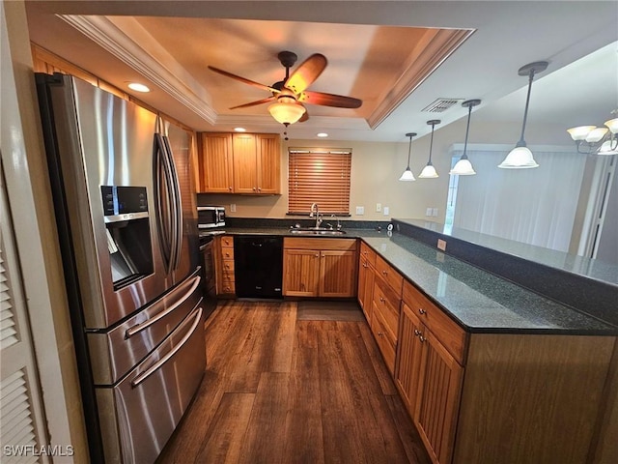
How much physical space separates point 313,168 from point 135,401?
312 cm

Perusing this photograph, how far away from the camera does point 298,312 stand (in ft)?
10.0

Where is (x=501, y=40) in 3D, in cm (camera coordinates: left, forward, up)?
(-91, 118, 91)

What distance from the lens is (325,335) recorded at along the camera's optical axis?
2.55m

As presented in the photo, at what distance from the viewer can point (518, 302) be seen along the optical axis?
1.25 metres

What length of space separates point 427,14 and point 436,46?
0.43 metres

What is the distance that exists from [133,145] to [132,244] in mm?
475

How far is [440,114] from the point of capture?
230 cm

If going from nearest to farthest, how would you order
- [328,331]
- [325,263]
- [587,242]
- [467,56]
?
[467,56] → [328,331] → [325,263] → [587,242]

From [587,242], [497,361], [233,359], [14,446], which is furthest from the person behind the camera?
[587,242]

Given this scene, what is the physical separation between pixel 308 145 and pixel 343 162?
0.56 metres

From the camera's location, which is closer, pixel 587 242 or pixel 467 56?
pixel 467 56

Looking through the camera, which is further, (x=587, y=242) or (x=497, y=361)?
(x=587, y=242)

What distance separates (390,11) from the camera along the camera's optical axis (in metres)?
1.04

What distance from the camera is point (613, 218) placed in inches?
138

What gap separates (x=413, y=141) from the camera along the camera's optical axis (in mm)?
3557

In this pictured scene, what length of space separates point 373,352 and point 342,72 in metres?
2.52

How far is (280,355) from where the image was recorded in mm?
2223

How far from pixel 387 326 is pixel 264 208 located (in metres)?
2.42

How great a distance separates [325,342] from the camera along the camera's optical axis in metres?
2.43

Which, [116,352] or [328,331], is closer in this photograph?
[116,352]

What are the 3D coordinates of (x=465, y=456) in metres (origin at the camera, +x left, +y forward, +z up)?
(-0.68, 1.09, -0.98)

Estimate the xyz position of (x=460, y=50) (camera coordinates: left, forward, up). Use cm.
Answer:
(-77, 128, 93)
